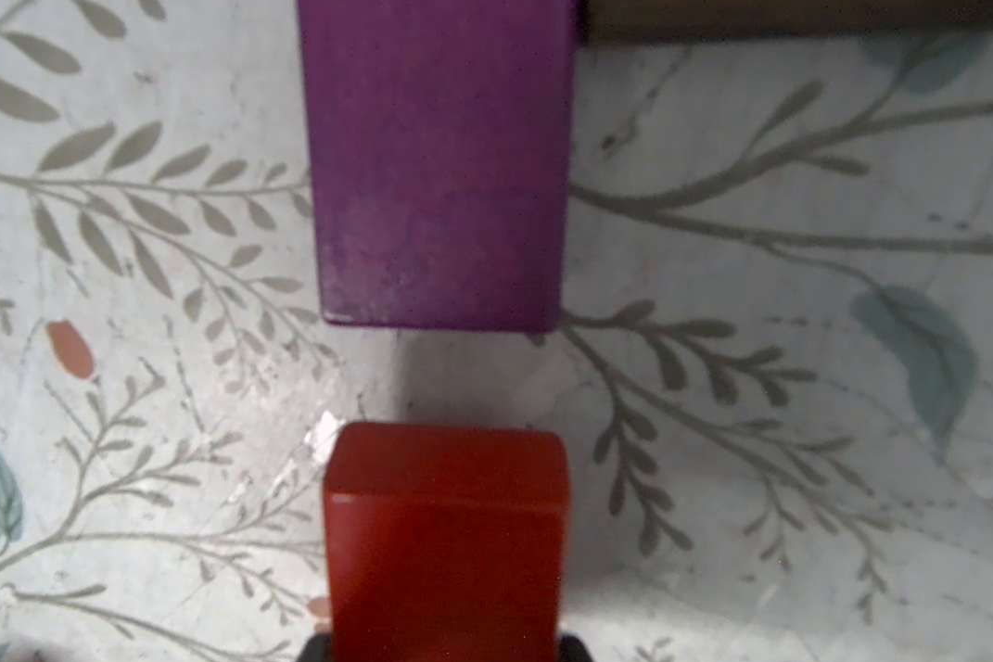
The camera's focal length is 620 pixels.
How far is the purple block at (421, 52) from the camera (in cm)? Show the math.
Physical span ≈ 2.8 cm
Opposite edges: (301, 52), (575, 52)
Apparent span = 575 − 301 = 274 px
Depth = focal length × physical span ÷ apparent span = 620 × 2.8 ÷ 274 = 6.3 cm
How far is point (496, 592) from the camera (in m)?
0.074
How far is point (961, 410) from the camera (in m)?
0.086
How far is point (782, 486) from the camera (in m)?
0.092
